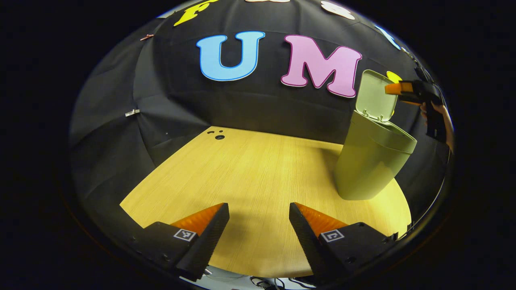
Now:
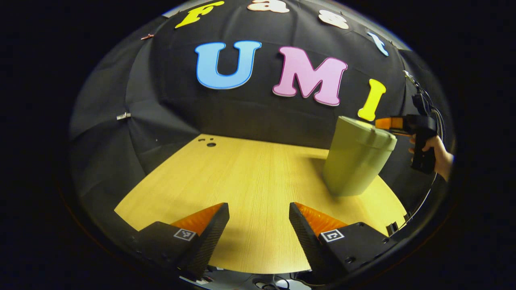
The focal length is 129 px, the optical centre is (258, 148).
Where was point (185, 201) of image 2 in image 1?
[187, 196]
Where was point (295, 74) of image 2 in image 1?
[304, 63]
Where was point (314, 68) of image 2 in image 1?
[325, 57]
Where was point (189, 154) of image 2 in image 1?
[197, 148]
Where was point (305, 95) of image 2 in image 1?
[317, 85]
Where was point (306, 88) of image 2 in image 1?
[317, 78]
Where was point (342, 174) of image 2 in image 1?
[353, 175]
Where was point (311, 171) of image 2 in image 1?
[321, 168]
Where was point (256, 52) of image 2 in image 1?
[260, 42]
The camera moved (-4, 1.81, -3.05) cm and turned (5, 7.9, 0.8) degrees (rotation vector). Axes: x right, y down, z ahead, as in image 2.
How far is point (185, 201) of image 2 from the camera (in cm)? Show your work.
In image 1: (187, 196)
Lens distortion: too large to triangulate
Estimated depth: about 31.3 cm
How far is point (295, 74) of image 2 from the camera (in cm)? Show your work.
In image 1: (304, 63)
Lens distortion: too large to triangulate
Estimated depth: about 49.1 cm
